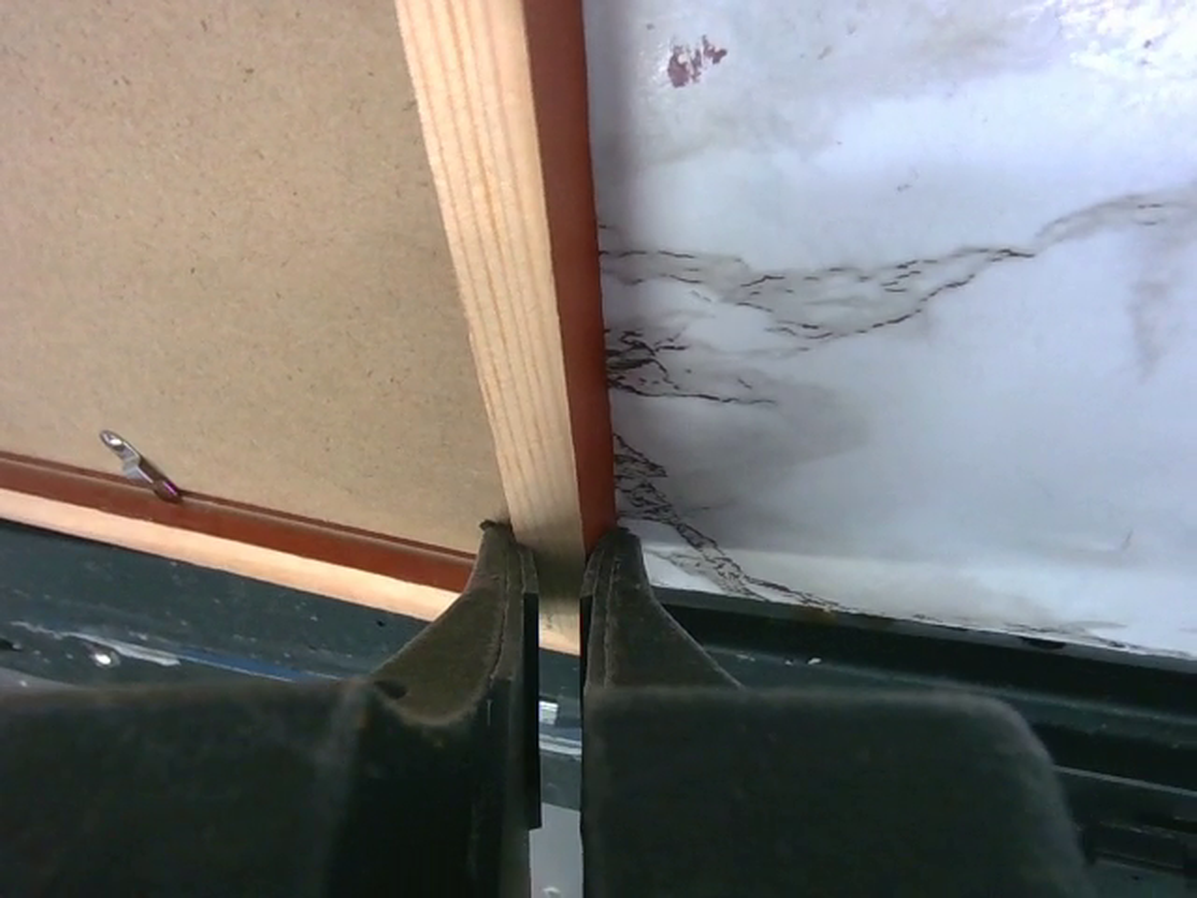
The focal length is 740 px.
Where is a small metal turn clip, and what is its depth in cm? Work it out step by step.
Pixel: (135, 466)
Edges: (100, 436), (175, 501)
Size in the image = sqrt((175 - 100)^2 + (501 - 436)^2) = 99 px
Real size ≈ 2.4 cm
Distance from the camera = focal length * real size / size in the image = 740 * 2.4 / 99 = 17.9 cm
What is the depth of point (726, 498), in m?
0.138
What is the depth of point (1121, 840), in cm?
17.2
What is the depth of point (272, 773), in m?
0.031
